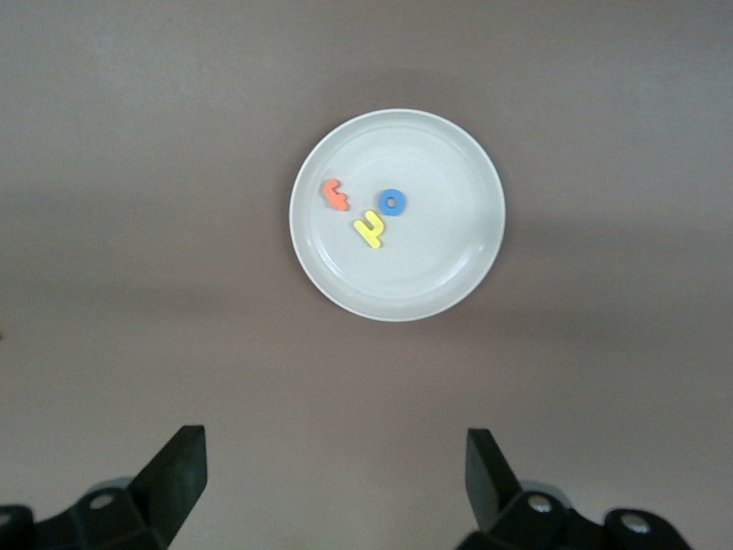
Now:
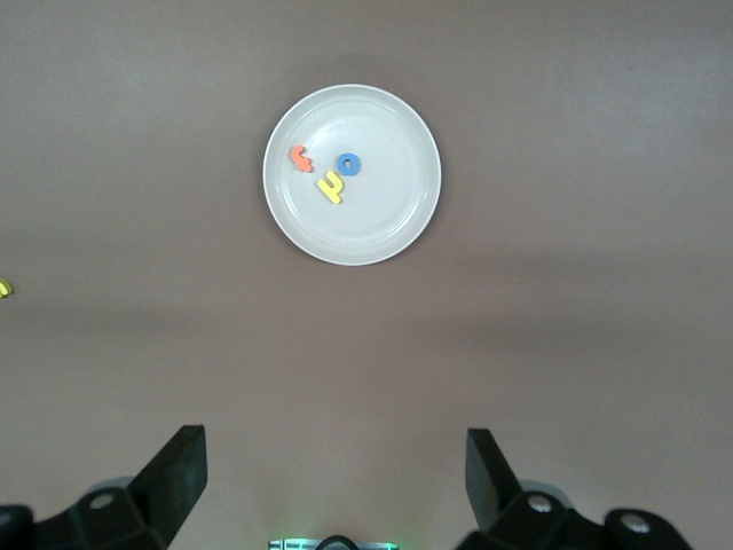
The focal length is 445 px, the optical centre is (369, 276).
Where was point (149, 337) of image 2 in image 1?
[155, 391]
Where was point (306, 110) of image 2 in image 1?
[343, 138]
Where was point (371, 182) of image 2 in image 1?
[418, 224]
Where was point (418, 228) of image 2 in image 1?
[473, 280]
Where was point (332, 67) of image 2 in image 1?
[376, 85]
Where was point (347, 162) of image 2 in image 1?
[390, 199]
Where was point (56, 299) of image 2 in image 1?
[49, 348]
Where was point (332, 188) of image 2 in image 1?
[371, 230]
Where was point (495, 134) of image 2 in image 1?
[570, 169]
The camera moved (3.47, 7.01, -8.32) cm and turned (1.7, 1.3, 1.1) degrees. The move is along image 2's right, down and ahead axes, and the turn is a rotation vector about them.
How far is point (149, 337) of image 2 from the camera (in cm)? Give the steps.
In image 1: (155, 391)
Lens distortion: small
Without the rotation = (155, 391) rotated by (-1.7, -1.3, -1.1) degrees = (143, 411)
Disparity in y = 411 - 337 = 74 px
Pixels from centre = 411 - 276 = 135 px
Depth = (focal length * move down - pixels from centre * move ahead) / disparity = (445 * 7.01 - 135 * (-8.32)) / 74 = (3119.45 - (-1123.2)) / 74 = 4242.65 / 74 = 57.3 cm
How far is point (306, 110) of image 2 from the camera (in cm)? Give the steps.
In image 1: (343, 138)
Lens distortion: small
Without the rotation = (343, 138) rotated by (-1.7, -1.3, -1.1) degrees = (331, 153)
Disparity in y = 153 - 110 = 43 px
Pixels from centre = 153 - 276 = -123 px
Depth = (focal length * move down - pixels from centre * move ahead) / disparity = (445 * 7.01 - (-123) * (-8.32)) / 43 = (3119.45 - 1023.36) / 43 = 2096.09 / 43 = 48.7 cm
